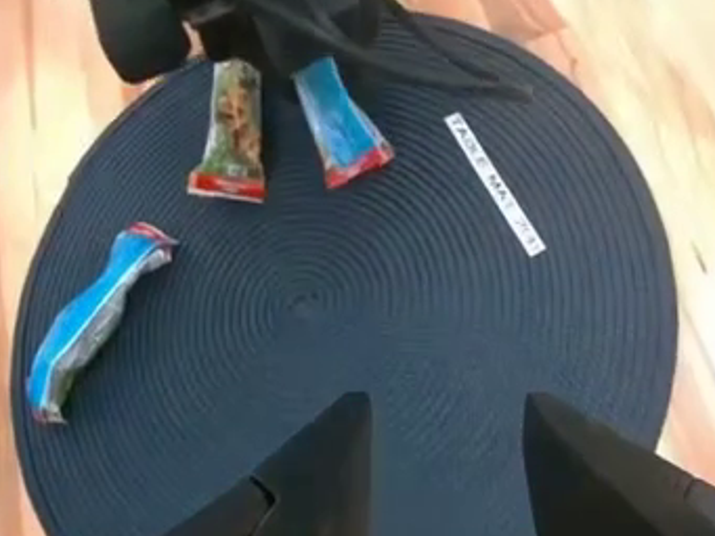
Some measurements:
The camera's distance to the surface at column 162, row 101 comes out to 0.450 m.
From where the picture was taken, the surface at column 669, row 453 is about 0.301 m away.
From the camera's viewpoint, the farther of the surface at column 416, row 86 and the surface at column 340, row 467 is the surface at column 416, row 86.
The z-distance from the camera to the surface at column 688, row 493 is 0.068 m.
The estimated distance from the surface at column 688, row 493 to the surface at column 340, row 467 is 0.037 m.
